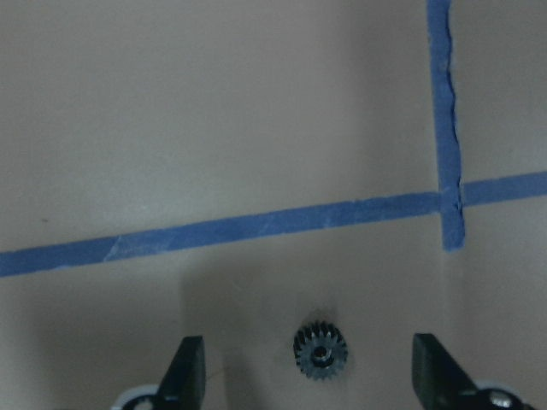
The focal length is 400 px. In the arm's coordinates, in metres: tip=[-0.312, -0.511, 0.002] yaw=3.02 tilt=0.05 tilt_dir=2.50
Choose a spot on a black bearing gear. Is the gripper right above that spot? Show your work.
Black bearing gear: at (320, 346)
Spot straight below the gripper: (305, 344)
Error right in the picture ≈ 0.006 m
Error up in the picture ≈ -0.001 m
Picture right, in the arm's axes = (cos(yaw), sin(yaw)) = (cos(3.02), sin(3.02)) = (-0.993, 0.121)
Picture up, in the arm's axes = (-sin(yaw), cos(yaw)) = (-0.121, -0.993)
Move = error right · picture right + error up · picture up = 0.006 · (-0.993, 0.121) + (-0.001) · (-0.121, -0.993) = (-0.006, 0.002) m
Goal = tip + move = (-0.312, -0.511) + (-0.006, 0.002) = (-0.318, -0.509) m
Length of the move = √((-0.006)² + 0.002²) = 0.006 m
Lined up (within 0.02 m)? 0.006 < 0.02, so yes
